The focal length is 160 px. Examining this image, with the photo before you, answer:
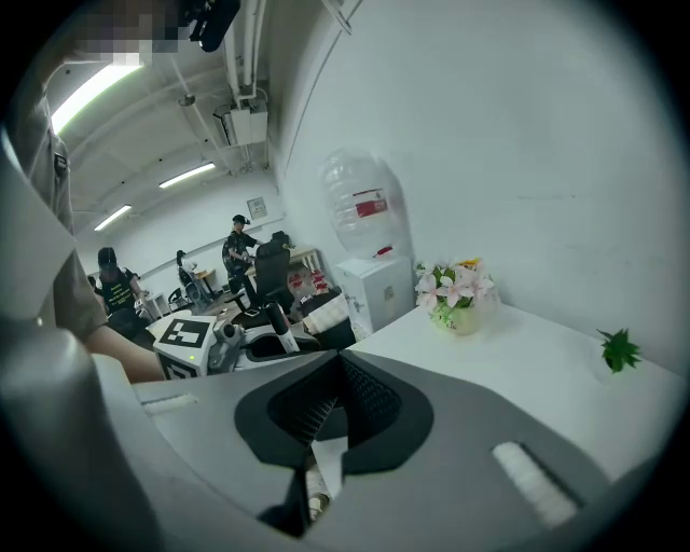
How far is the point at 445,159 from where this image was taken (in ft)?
1.366

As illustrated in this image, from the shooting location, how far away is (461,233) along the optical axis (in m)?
0.482

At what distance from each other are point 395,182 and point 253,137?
289.1 cm

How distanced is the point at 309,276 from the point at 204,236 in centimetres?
374.0

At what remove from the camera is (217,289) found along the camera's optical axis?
3.986 m

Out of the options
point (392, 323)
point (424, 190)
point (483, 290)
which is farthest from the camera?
point (424, 190)

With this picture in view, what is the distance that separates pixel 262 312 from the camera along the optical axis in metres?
1.426

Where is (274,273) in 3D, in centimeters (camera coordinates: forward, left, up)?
(167.8, 74.6, -0.6)

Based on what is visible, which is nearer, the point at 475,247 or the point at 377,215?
the point at 475,247

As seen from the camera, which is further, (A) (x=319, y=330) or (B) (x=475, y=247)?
(A) (x=319, y=330)

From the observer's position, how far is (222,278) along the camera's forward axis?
398.9cm

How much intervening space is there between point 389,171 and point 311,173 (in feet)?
3.872

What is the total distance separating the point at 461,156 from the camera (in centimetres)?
36.7

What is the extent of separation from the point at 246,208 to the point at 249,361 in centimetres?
477.7

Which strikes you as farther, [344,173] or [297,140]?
[297,140]

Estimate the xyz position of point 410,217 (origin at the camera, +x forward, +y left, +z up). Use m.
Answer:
(0.670, -0.294, 0.245)

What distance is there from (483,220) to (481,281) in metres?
0.265

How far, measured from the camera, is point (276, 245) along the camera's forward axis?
5.899 ft

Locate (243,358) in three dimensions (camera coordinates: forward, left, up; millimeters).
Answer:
(171, 125, -107)

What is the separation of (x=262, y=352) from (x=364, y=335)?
74.8cm

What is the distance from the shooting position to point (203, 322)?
0.590 ft

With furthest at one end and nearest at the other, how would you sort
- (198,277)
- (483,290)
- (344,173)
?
(198,277), (344,173), (483,290)

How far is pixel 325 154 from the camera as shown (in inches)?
43.71
